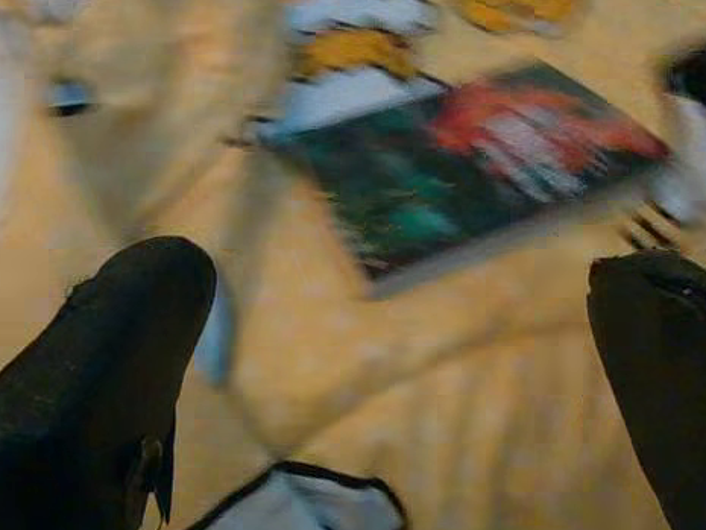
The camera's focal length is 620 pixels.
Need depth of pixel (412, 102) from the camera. About 0.431 m from the camera.
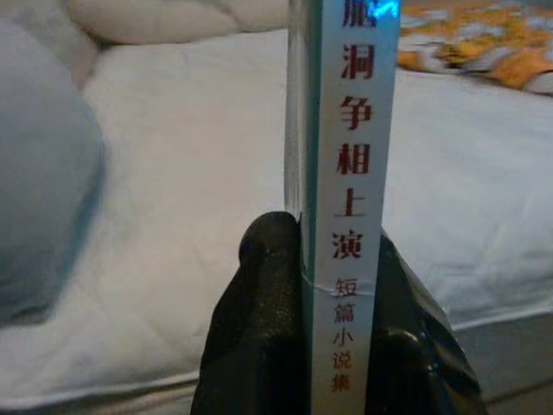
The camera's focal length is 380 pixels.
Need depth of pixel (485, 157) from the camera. About 0.521 m from the camera.
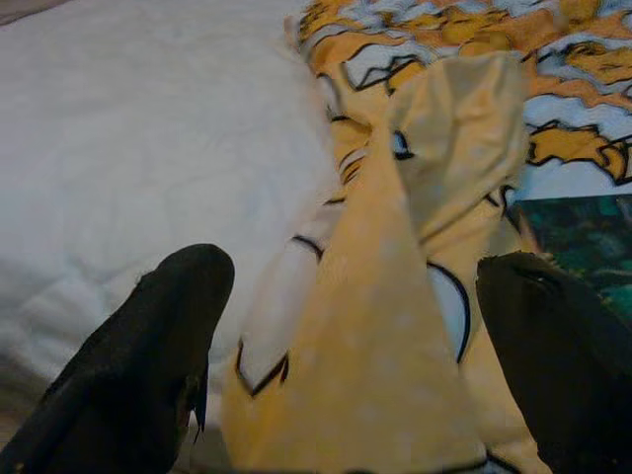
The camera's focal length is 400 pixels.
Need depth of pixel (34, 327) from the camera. About 0.386 m from the camera.
